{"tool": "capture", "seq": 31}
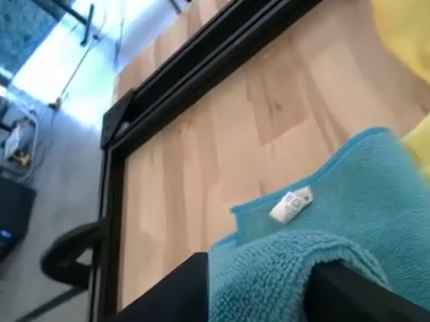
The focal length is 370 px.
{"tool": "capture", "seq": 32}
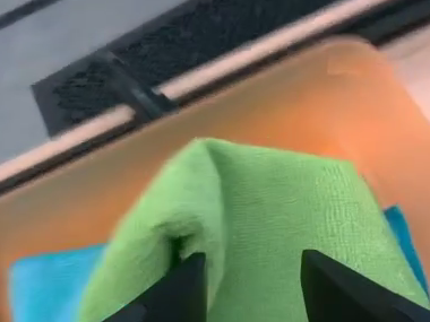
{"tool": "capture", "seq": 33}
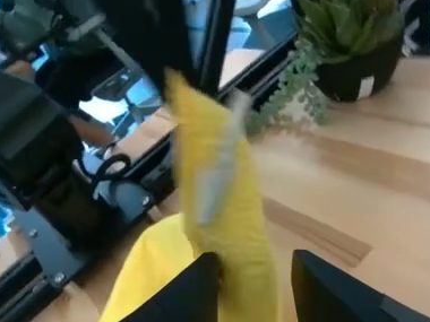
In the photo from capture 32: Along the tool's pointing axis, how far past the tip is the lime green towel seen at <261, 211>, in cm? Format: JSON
{"estimate_cm": 4.8}
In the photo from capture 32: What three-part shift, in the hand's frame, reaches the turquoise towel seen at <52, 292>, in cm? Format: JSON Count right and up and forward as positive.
{"right_cm": -9.7, "up_cm": -5.3, "forward_cm": 6.6}
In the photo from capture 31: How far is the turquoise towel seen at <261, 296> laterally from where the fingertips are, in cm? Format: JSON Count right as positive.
{"right_cm": 0.1}
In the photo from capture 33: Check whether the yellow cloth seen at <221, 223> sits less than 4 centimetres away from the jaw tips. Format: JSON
{"estimate": true}
